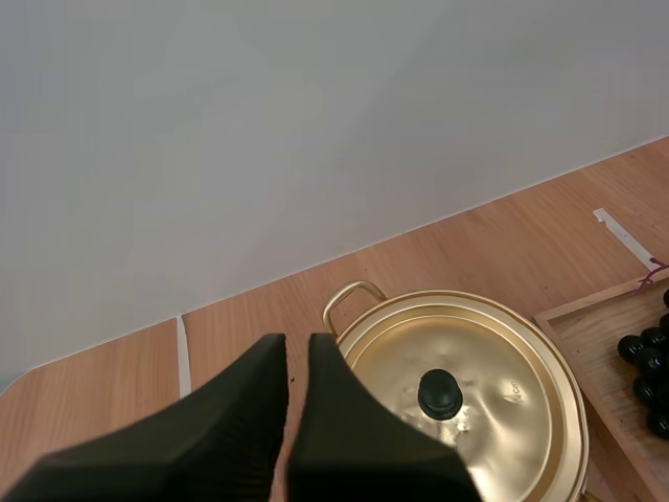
Q: Depth to point column 125, row 156, please. I need it in mm. Leave out the unit.
A: 291
Q: How far back from the lens is point column 117, row 241, in mm? Leave out the unit.
A: 348
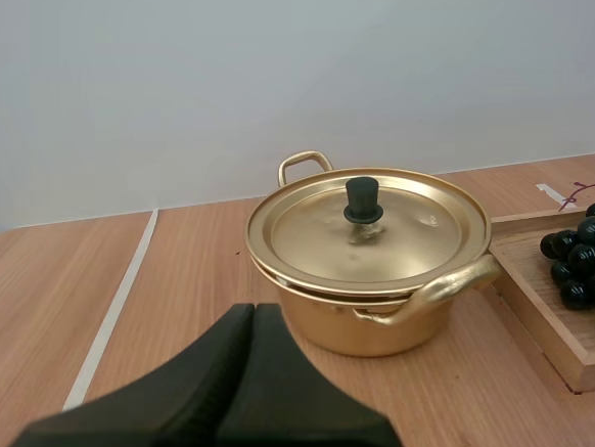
Q: Depth to the golden pot @ column 369, row 284, please. I need it in mm. Leave out the unit.
A: 224
Q: How far back from the lens is the black knob @ column 363, row 198, in mm? Leave out the unit.
A: 269
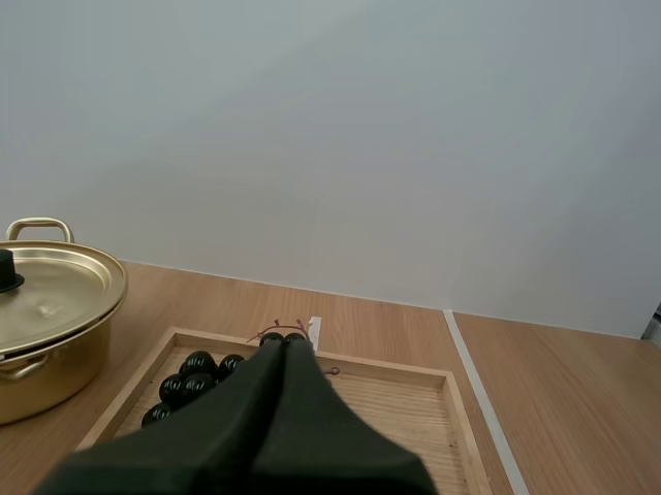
Q: Depth to point column 439, row 437, please. I need it in mm. Leave out the unit.
A: 309
Q: How far back from the lens is the wooden tray @ column 454, row 414, in mm? Leave out the unit.
A: 319
